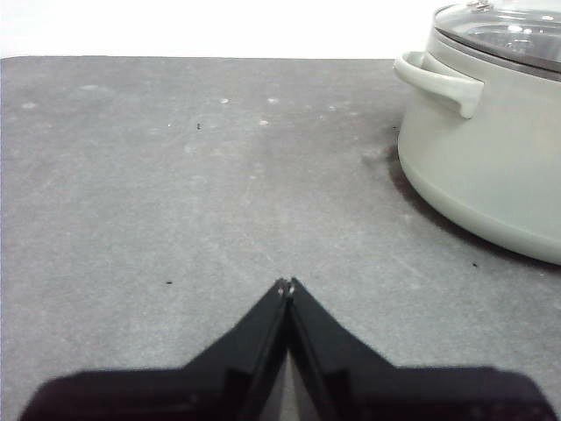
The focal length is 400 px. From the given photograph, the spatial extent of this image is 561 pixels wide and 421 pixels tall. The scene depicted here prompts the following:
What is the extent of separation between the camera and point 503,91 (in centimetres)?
24.2

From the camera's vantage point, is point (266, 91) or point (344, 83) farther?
point (344, 83)

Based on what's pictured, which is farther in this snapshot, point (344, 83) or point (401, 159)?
point (344, 83)

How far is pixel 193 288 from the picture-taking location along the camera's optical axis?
0.26 m

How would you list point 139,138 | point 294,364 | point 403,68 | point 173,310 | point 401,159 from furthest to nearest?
point 139,138 > point 401,159 > point 403,68 > point 173,310 > point 294,364

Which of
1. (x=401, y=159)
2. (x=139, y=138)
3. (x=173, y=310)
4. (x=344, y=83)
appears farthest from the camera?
(x=344, y=83)

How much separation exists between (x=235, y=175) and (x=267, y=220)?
7.5 cm

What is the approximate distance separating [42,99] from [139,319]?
39.9cm

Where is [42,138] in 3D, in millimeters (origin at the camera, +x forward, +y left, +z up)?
(421, 257, 77)

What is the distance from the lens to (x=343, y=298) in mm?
262

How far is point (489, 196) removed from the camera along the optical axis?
27.0cm

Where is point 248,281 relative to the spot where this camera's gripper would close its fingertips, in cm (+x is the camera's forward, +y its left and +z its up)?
(13.8, 2.6, -2.1)

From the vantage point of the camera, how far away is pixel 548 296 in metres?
0.27

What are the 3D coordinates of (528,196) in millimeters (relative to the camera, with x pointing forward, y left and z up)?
(253, -152, 9)

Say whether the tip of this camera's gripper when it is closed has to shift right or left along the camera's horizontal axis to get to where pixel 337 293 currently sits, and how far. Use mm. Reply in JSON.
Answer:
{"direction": "right", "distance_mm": 34}

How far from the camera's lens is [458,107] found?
266 mm

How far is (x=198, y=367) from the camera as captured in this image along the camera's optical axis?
0.08 meters

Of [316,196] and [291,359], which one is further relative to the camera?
[316,196]

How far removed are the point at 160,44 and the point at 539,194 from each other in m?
0.63

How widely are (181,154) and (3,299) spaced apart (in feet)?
0.68

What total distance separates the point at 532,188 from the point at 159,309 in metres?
0.24

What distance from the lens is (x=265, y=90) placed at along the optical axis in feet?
1.86

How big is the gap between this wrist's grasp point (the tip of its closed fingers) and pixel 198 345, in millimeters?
119

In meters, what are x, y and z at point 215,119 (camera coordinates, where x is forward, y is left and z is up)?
(0.480, 0.087, 0.110)

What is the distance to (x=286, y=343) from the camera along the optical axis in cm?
11.8

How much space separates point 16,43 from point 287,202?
0.60m

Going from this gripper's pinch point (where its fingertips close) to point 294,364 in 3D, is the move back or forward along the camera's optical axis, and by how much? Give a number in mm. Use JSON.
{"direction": "back", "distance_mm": 20}
